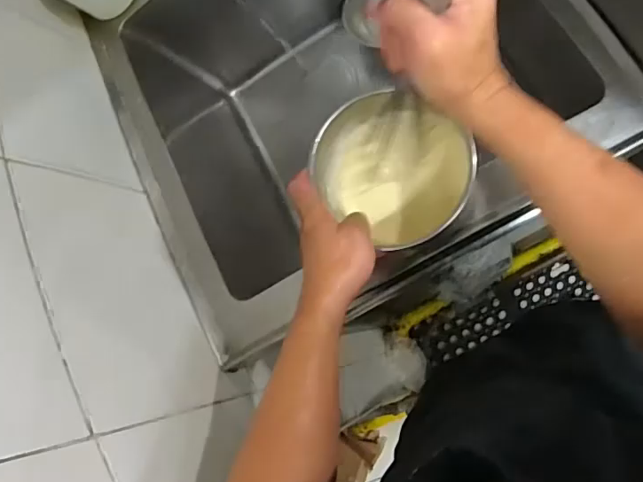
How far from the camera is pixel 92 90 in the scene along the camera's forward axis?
2.354 ft

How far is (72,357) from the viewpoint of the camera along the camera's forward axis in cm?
44.6

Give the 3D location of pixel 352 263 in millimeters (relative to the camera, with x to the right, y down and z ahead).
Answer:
(26, 19, 470)

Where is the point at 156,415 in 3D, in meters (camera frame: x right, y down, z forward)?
(-0.164, 0.168, 0.502)

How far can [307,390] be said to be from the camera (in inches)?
17.54

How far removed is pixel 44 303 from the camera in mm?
450

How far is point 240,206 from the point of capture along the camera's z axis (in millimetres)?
933

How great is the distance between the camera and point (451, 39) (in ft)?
1.004

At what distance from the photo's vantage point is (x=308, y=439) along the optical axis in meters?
0.425

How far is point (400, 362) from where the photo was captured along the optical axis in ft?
4.131

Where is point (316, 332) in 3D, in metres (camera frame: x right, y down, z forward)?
(-0.004, 0.077, 0.459)

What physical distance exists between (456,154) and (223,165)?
21.25 inches

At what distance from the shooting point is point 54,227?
51.3cm
